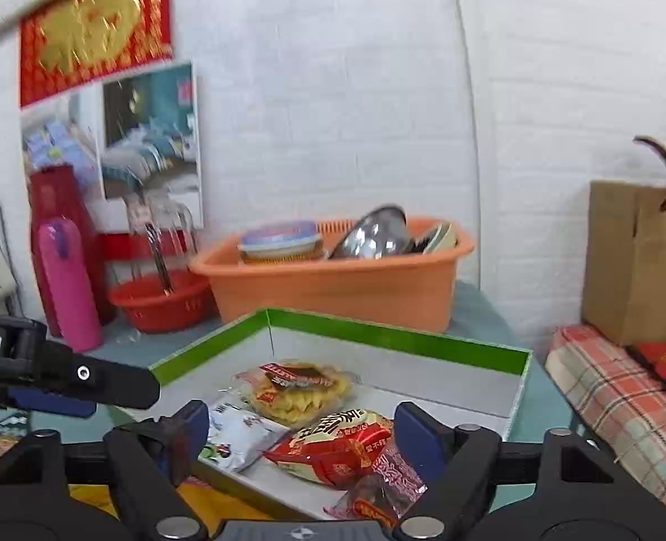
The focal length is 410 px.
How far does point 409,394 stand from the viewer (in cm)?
36.5

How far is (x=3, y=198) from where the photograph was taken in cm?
67.7

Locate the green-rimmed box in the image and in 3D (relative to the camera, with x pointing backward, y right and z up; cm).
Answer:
[391, 335], at (-36.4, 5.2, -5.6)

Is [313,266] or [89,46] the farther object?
[89,46]

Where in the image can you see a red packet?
[337,445]

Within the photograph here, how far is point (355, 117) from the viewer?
2.035ft

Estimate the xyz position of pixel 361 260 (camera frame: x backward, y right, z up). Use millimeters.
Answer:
(-401, 27, 10)

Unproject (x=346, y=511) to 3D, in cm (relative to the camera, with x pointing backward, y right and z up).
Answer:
(-23.3, 1.1, -15.2)

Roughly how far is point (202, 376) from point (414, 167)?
449 millimetres

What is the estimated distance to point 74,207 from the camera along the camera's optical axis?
586 mm

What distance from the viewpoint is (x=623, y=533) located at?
0.143 ft

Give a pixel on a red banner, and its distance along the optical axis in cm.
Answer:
[93, 27], 57.4 cm

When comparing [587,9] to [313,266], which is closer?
[313,266]

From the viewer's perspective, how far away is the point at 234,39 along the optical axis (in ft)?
1.94

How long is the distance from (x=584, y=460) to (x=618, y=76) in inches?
30.43

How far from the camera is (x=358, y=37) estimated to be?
58.3 cm

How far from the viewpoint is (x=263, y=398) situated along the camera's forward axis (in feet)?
1.11

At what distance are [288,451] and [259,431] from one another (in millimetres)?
36

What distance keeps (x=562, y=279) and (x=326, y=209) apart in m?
0.43
